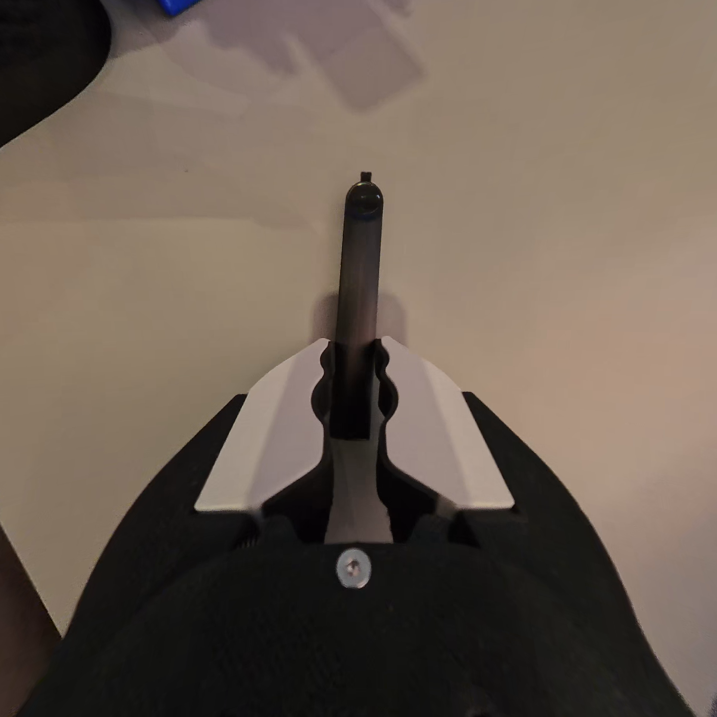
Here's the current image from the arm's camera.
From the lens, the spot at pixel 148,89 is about 17.5 centimetres away.
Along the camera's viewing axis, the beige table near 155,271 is 16.2 centimetres out.
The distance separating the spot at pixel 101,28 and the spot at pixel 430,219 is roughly 22.1 centimetres.
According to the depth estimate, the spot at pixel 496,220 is 16.2 centimetres from the camera.
